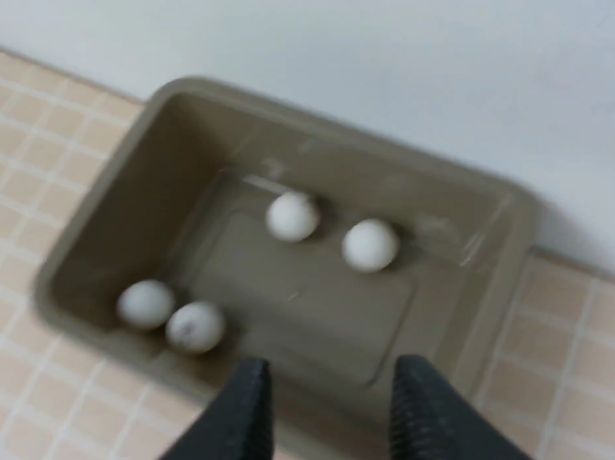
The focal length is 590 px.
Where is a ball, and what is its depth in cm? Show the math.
Pixel: (371, 240)
Opposite edges: (350, 266), (390, 226)
Size in the image = √((390 - 350)² + (266 - 226)²) = 57 px
Real size ≈ 4.3 cm
Depth = focal length × real size / size in the image = 590 × 4.3 / 57 = 44.5 cm
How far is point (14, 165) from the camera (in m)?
0.596
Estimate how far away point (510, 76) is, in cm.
29.0
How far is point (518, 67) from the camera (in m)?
0.282
